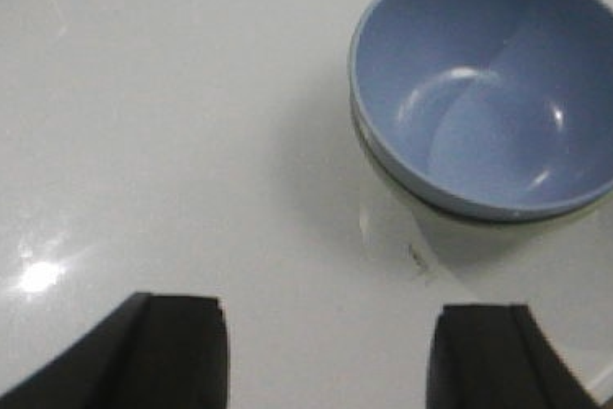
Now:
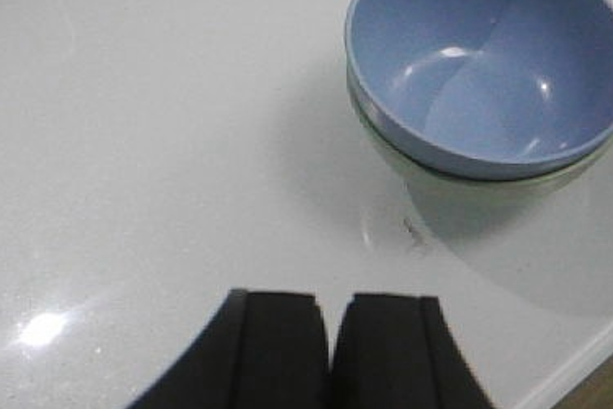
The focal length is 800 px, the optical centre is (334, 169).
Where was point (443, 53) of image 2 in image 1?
[450, 74]
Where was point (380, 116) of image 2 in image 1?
[382, 153]
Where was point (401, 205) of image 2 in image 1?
[406, 230]
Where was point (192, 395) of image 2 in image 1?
on the gripper
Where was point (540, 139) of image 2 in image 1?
[551, 171]
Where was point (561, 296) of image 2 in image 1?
[570, 330]
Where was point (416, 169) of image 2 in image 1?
[423, 209]
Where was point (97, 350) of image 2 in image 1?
hidden
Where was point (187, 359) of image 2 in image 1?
on the gripper
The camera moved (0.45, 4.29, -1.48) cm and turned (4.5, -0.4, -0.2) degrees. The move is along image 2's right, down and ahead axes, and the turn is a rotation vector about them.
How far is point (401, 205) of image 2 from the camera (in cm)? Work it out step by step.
Same point in image 1: (406, 230)
Lens distortion: small
Without the rotation = (406, 230) rotated by (-4.5, 0.4, 0.2) degrees = (412, 294)
Parallax in y = 294 - 205 = 89 px
Pixels from centre = 294 - 169 = 125 px
Depth = (focal length · move down - pixels from centre · move ahead) / parallax = (800 · 4.29 - 125 · (-1.48)) / 89 = (3432 - (-185)) / 89 = 3617 / 89 = 40.6 cm
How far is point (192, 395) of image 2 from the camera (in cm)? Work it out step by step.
Same point in image 1: it moves with the camera, so can't triangulate
Depth ≈ 8.7 cm
